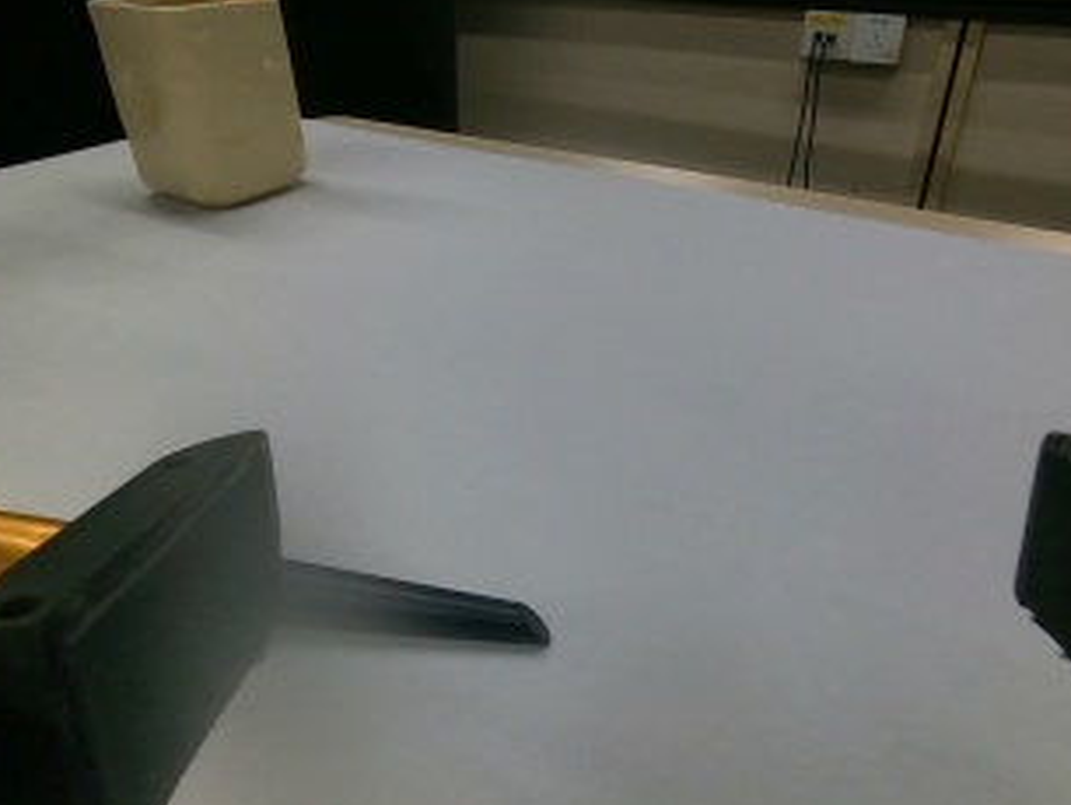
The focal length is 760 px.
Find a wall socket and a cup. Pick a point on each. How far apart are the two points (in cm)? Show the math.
Wall socket: pixel (866, 33), depth ~ 134.0 cm
Cup: pixel (197, 61), depth ~ 40.2 cm
Offset in the image plane ~ 85.6 cm
Depth offset = 134.0 - 40.2 = 93.8 cm
Distance = sqrt(offset in the image plane**2 + depth offset**2) = sqrt(85.6**2 + 93.8**2) = 127.0 cm
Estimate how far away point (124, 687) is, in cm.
6.1
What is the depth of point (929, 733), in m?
0.162
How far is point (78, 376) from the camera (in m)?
0.288
